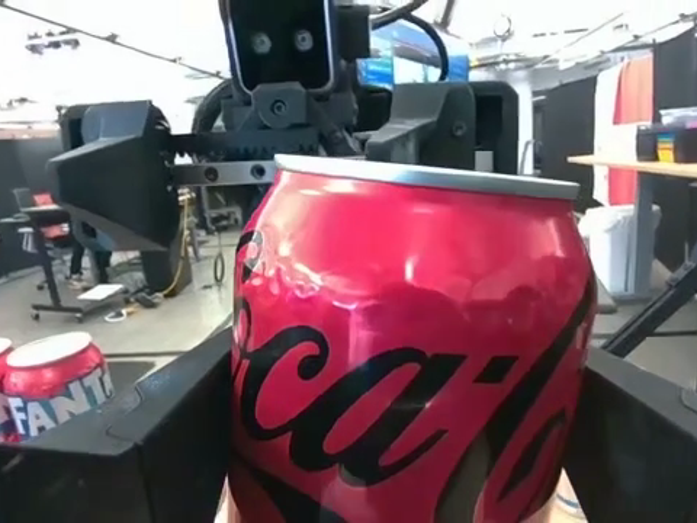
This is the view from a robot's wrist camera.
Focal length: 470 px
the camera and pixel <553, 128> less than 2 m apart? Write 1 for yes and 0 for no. 0
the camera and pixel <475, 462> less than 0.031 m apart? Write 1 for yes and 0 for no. 0
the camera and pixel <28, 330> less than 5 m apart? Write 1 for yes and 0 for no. 1
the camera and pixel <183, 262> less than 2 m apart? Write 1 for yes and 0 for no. 0
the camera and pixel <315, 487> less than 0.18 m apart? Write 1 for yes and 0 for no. 1
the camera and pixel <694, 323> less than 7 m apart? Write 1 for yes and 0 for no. 1
